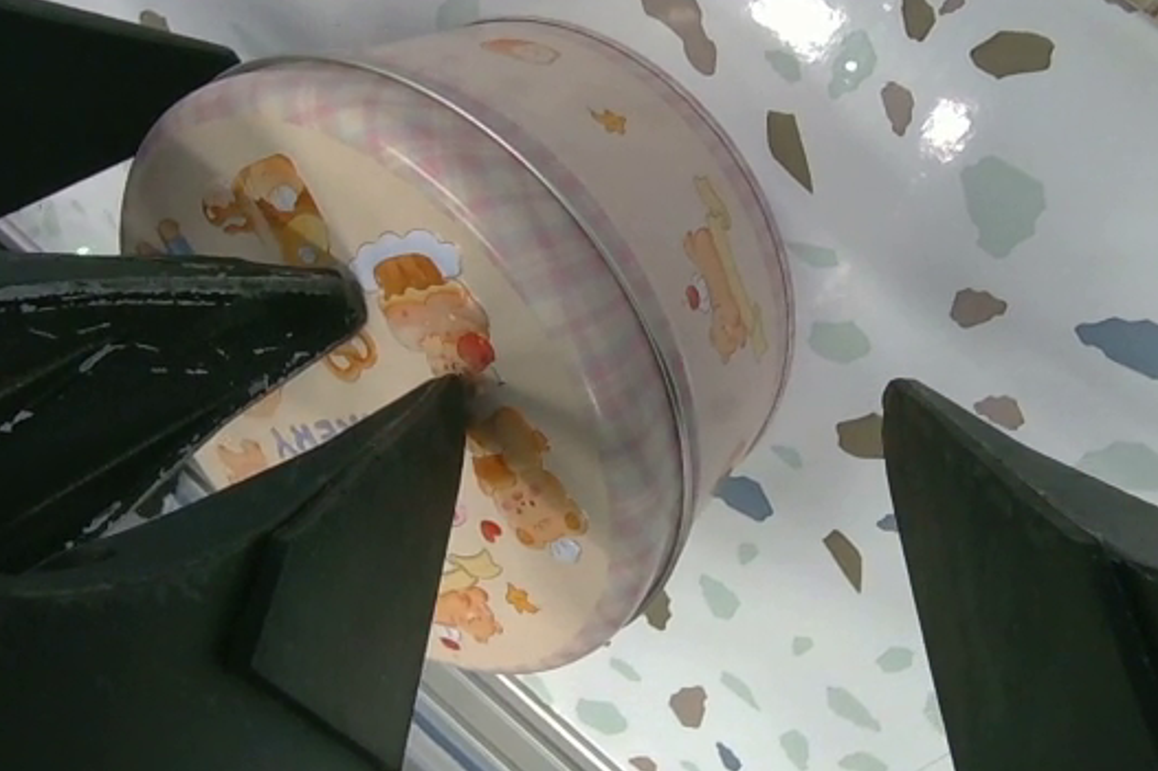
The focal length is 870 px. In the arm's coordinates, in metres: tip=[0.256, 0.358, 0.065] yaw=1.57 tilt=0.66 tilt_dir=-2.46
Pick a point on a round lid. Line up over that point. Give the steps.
Round lid: pixel (297, 163)
Where the gripper would land: (674, 400)
Error right in the image ~ -0.062 m
Error up in the image ~ 0.039 m
Image right, in the arm's axes = (cos(yaw), sin(yaw)) = (cos(1.57), sin(1.57)) = (0.001, 1.000)
Image up, in the arm's axes = (-sin(yaw), cos(yaw)) = (-1.000, 0.001)
Move = error right * image right + error up * image up = -0.062 * (0.001, 1.000) + 0.039 * (-1.000, 0.001) = (-0.039, -0.062) m
Goal = tip + move = (0.256, 0.358) + (-0.039, -0.062) = (0.217, 0.296) m
Distance to move = sqrt((-0.039)**2 + (-0.062)**2) = 0.073 m
Lined up before the move (within 0.02 m)? 0.073 >= 0.02, so no
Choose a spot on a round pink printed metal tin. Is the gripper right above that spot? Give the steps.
Round pink printed metal tin: pixel (550, 227)
Where the gripper would land: (674, 400)
Error right in the image ~ -0.018 m
Error up in the image ~ 0.031 m
Image right, in the arm's axes = (cos(yaw), sin(yaw)) = (cos(1.57), sin(1.57)) = (0.001, 1.000)
Image up, in the arm's axes = (-sin(yaw), cos(yaw)) = (-1.000, 0.001)
Move = error right * image right + error up * image up = -0.018 * (0.001, 1.000) + 0.031 * (-1.000, 0.001) = (-0.031, -0.018) m
Goal = tip + move = (0.256, 0.358) + (-0.031, -0.018) = (0.225, 0.340) m
Distance to move = sqrt((-0.031)**2 + (-0.018)**2) = 0.036 m
Lined up (within 0.02 m)? 0.036 >= 0.02, so no
